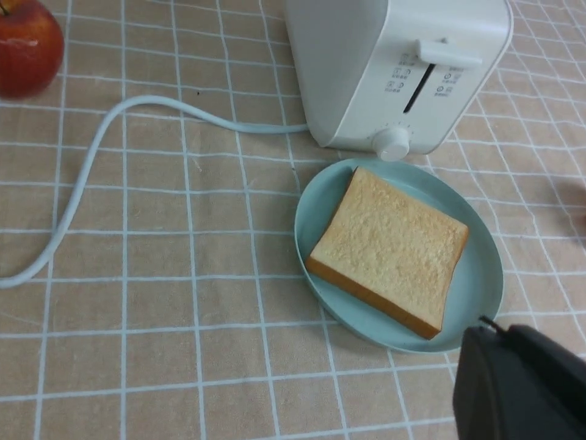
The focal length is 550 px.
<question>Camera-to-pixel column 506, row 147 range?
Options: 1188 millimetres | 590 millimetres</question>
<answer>590 millimetres</answer>
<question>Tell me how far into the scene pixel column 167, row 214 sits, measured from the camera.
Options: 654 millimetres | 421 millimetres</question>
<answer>421 millimetres</answer>
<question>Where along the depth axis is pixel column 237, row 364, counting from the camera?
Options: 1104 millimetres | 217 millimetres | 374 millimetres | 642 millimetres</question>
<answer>374 millimetres</answer>
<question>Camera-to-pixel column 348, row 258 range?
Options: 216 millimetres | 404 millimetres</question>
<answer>404 millimetres</answer>
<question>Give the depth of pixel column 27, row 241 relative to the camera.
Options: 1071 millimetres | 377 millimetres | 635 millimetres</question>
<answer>377 millimetres</answer>
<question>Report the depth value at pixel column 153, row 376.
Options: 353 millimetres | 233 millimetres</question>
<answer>353 millimetres</answer>
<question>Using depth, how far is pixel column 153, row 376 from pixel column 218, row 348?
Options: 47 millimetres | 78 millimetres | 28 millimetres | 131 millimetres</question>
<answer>47 millimetres</answer>
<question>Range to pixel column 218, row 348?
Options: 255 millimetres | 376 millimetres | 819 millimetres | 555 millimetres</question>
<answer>376 millimetres</answer>
